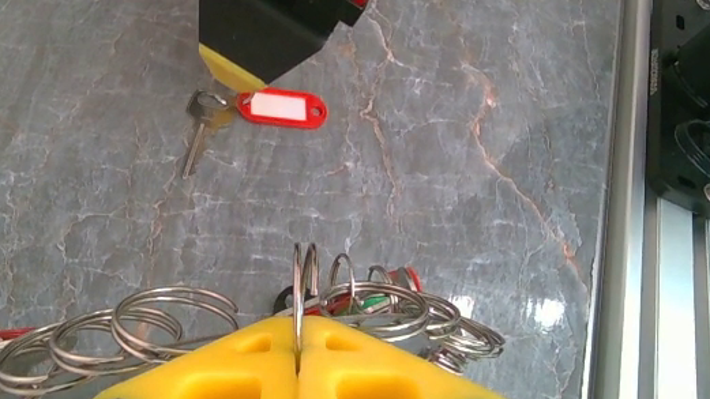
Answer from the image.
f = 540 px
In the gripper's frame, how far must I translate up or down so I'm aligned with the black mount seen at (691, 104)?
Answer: Down by 5.0 centimetres
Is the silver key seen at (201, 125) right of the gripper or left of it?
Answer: Left
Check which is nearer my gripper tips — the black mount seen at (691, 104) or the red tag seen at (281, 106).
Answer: The red tag
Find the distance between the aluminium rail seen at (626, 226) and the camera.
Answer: 29.7 centimetres
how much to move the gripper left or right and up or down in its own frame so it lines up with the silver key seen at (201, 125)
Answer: Left by 5.0 centimetres; down by 3.9 centimetres
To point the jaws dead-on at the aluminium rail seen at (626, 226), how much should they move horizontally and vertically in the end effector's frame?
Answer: Right by 18.3 centimetres; down by 9.8 centimetres
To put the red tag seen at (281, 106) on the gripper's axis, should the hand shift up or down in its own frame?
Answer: Down
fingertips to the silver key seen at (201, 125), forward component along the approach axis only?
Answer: 18.2 centimetres
